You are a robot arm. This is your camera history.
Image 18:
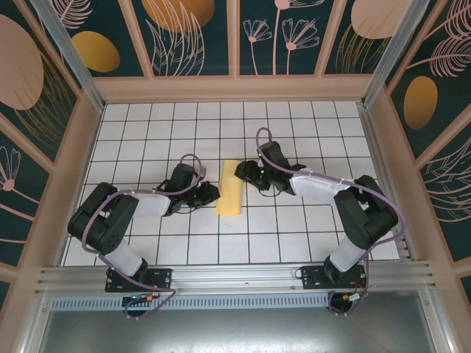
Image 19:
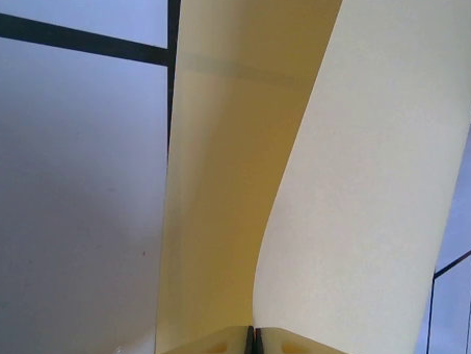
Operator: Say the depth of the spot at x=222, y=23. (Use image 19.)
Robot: It's 0.108 m away.
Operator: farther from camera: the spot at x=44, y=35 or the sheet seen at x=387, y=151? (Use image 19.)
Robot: The more distant is the sheet seen at x=387, y=151.
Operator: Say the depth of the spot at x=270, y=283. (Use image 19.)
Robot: 0.123 m, roughly.
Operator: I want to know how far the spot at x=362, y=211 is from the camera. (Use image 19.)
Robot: It's about 0.147 m away.
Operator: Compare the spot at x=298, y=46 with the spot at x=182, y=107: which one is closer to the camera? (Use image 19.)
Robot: Looks like the spot at x=182, y=107.
